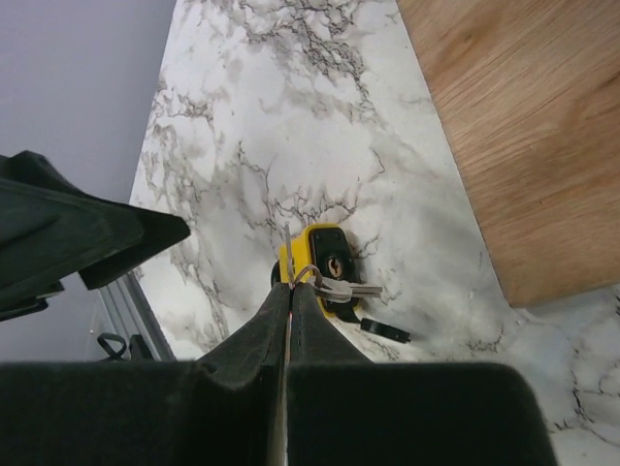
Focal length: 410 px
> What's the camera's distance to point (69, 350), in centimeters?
64.9 centimeters
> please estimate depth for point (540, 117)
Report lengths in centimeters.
14.5 centimeters
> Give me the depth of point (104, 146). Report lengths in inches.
21.8 inches
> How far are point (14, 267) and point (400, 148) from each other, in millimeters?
187 millimeters
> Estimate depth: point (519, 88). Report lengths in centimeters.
15.2 centimeters
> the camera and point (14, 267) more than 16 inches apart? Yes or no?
no
